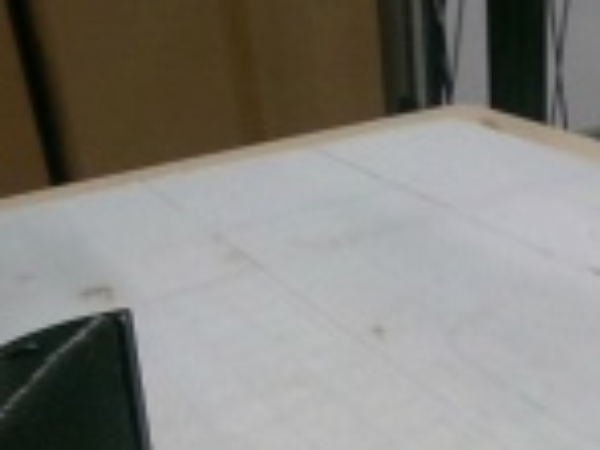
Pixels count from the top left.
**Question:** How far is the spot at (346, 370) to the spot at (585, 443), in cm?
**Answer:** approximately 10.9 cm

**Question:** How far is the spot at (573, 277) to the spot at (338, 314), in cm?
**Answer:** approximately 11.6 cm

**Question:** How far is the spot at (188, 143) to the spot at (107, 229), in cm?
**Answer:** approximately 142.3 cm

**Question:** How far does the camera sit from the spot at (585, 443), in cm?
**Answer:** approximately 28.5 cm

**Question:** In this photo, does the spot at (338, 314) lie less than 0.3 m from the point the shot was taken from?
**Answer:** no

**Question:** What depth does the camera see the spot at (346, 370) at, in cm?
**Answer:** approximately 36.0 cm

